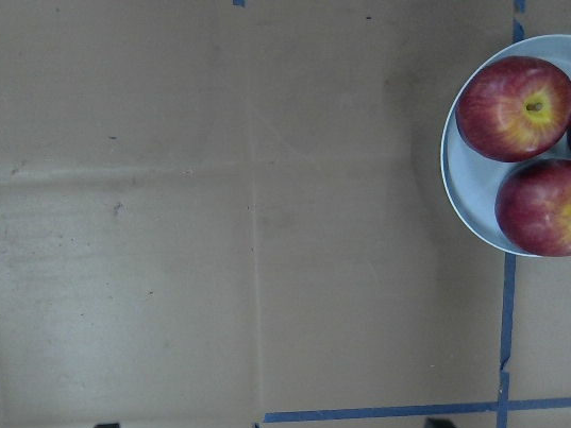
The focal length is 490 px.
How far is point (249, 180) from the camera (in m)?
0.44
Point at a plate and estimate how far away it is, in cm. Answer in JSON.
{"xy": [472, 177], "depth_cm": 43.2}
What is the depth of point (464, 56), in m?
0.42
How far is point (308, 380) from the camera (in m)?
0.47
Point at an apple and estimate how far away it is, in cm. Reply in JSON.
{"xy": [513, 110], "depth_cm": 35.7}
